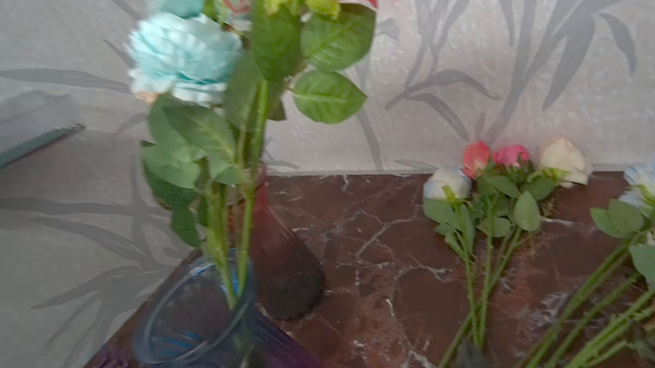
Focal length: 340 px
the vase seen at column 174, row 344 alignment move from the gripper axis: left: 142 mm; down: 157 mm
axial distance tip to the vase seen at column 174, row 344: 123 mm
